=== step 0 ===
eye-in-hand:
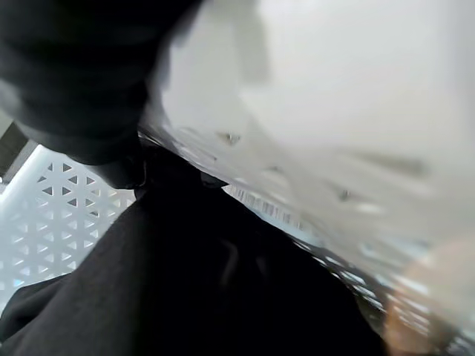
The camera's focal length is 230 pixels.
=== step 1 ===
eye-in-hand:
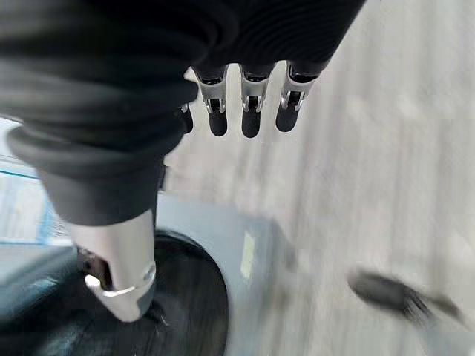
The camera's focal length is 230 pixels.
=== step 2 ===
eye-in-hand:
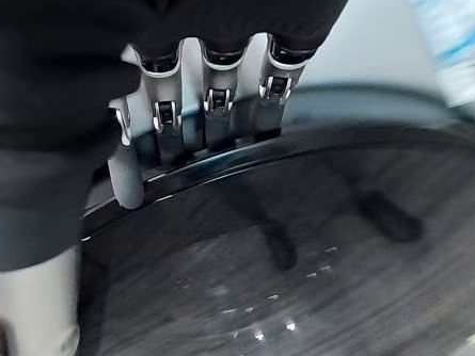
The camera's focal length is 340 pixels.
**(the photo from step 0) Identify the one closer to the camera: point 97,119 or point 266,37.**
Point 266,37.

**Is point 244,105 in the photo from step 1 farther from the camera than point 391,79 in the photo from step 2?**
Yes.

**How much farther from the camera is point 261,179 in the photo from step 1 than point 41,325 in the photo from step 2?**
27.3 inches.

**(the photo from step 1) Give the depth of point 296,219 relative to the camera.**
Roughly 26.5 inches.

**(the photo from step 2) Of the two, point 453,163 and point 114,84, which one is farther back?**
Point 453,163.

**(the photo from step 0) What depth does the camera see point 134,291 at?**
Roughly 2.7 inches.

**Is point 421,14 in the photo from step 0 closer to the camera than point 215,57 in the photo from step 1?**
Yes.

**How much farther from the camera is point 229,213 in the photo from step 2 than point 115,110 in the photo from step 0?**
2.5 inches.

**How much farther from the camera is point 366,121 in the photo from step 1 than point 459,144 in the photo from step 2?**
18.0 inches.

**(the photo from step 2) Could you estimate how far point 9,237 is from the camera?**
Roughly 2.2 inches.

